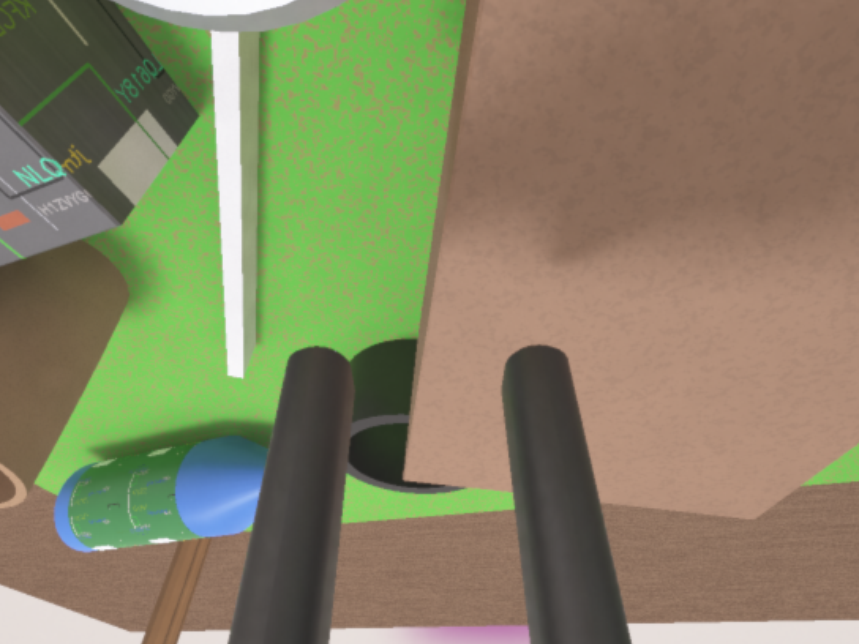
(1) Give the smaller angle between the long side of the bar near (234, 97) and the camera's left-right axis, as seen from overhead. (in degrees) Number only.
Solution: 77
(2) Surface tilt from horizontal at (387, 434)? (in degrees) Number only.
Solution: 90
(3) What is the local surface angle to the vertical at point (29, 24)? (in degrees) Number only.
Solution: 0
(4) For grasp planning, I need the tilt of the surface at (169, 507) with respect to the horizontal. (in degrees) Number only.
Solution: 45
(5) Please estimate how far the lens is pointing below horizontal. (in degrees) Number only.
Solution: 40
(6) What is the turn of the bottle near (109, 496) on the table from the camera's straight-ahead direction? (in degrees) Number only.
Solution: 61
